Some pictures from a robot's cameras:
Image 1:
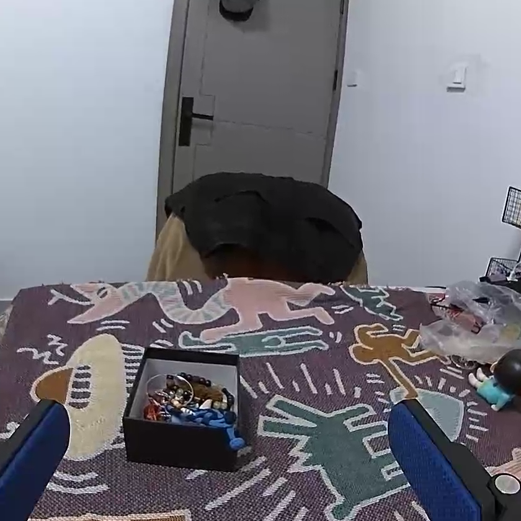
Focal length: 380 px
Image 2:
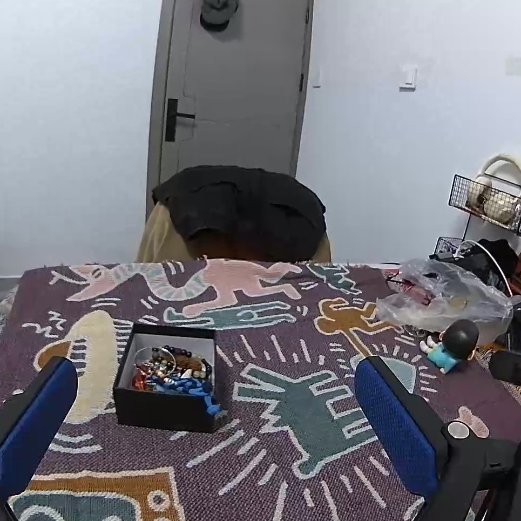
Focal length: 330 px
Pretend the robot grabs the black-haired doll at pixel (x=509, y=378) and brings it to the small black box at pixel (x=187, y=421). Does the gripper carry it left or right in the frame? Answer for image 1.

left

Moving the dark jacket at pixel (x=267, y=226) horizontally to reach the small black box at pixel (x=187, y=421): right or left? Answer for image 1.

left

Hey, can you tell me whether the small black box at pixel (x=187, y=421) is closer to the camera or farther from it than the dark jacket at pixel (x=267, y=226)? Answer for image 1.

closer

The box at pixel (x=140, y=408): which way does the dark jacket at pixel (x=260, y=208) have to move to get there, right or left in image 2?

left

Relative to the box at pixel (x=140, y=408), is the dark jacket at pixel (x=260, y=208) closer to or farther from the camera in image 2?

farther

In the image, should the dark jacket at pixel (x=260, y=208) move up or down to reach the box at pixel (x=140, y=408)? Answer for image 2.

down

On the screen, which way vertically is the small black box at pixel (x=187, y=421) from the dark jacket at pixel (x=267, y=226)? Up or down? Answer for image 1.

down

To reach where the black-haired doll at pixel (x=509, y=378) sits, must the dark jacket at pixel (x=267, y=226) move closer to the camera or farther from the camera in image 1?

closer

